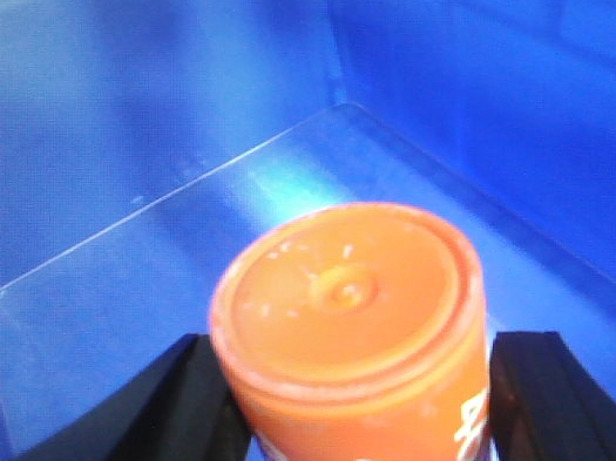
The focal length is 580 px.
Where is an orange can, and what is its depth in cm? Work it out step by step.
Position in the image: (347, 316)
Endpoints: (222, 366), (485, 355)
Span in the image = √((485 - 222)² + (366 - 355)²) = 263 px
True span ≈ 3.9 cm
Distance = focal length · true span / span in the image = 580 · 3.9 / 263 = 8.6 cm
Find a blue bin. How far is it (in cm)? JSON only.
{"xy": [548, 99], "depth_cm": 28.1}
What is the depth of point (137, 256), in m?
0.372
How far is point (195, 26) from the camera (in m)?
0.362
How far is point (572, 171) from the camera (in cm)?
29.6
